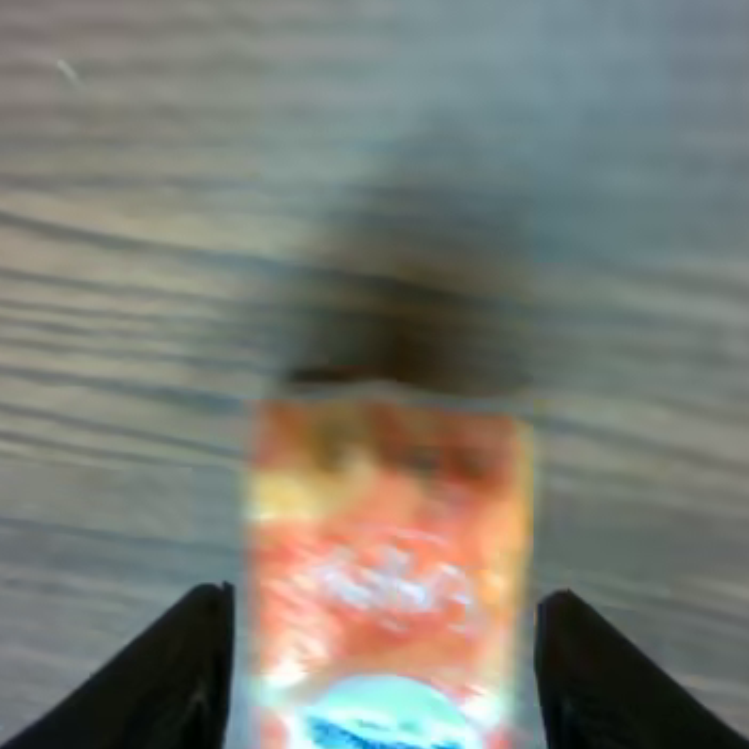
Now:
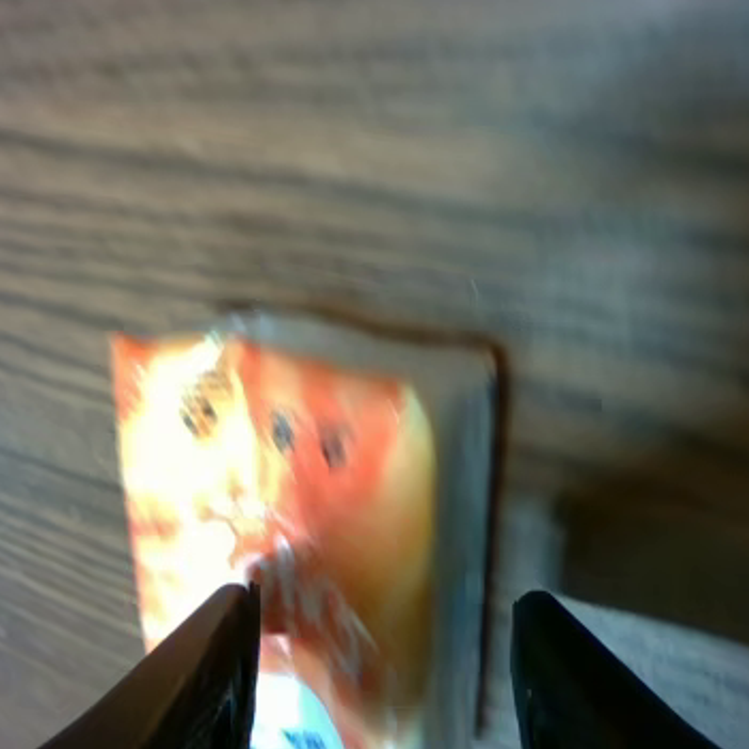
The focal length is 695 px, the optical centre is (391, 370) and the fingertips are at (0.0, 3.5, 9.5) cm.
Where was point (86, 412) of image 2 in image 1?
[134, 475]
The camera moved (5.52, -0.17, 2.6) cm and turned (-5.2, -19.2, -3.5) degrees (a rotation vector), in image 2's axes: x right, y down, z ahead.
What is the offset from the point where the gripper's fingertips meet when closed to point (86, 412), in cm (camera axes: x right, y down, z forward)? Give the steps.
In image 1: (134, 475)
Lens distortion: small
With the camera's turn undone = (134, 475) rotated by (5.2, 19.2, 3.5) degrees = (375, 398)
Disparity in x = 375 − 86 = 289 px
Pixels from centre = 375 − 391 = -16 px
Depth = (focal length × move right − pixels from centre × move ahead) ÷ disparity = (695 × 5.52 − (-16) × 2.6) ÷ 289 = (3836.4 − (-41.6)) ÷ 289 = 3878 ÷ 289 = 13.4 cm
Right of the camera = (x − centre x) × depth ÷ focal length = (86 − 391) × 13.4 ÷ 695 = -5.9 cm
Down from the camera = (y − centre y) × depth ÷ focal length = (412 − 370) × 13.4 ÷ 695 = 0.8 cm
From the fingertips = (right, down, depth) − fingertips = (-5.9, 0.8, 13.4) − (0.0, 3.5, 9.5) = (-5.9, -2.7, 3.9) cm
Would the fingertips close on that exact spot? no
